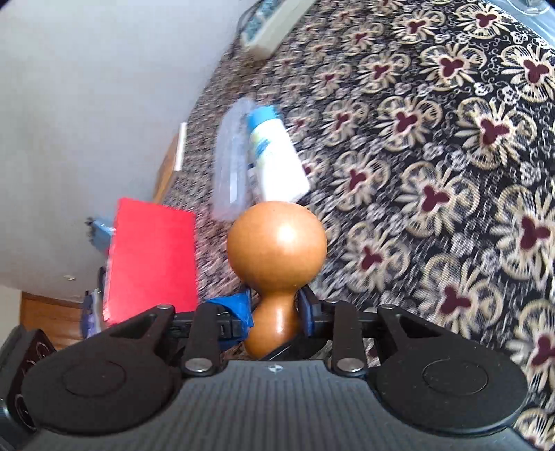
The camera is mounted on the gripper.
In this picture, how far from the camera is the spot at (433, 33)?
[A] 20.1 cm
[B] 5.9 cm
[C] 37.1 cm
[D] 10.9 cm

[D]

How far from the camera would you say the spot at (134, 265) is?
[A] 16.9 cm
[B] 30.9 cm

[B]

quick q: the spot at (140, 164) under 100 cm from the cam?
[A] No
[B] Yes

[B]

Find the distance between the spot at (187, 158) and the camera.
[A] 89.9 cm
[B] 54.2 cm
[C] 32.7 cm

[B]

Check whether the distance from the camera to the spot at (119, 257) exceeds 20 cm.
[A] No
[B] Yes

[B]

